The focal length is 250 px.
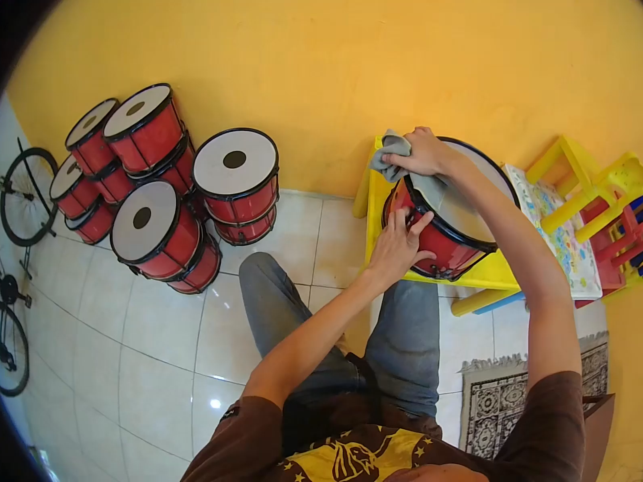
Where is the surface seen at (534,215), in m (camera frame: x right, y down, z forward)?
(0.686, -0.092, 0.582)

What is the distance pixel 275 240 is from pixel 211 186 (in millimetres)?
427

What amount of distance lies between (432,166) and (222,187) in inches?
20.55

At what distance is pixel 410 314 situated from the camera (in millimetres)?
503

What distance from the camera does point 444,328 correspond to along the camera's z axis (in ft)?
2.735

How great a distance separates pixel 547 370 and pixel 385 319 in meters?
0.434

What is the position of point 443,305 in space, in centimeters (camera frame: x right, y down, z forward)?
(47.8, 25.4, 86.8)

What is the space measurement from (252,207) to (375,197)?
1.281 feet

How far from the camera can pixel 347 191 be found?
1.044 metres

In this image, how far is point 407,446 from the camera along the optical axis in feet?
0.703

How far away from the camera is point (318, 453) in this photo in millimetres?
229

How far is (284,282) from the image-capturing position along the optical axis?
1.984ft

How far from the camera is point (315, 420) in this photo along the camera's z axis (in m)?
0.353

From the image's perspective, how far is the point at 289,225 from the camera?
1014mm

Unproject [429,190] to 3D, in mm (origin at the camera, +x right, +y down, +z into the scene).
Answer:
(175, -84, 373)

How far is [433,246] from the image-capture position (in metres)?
0.436
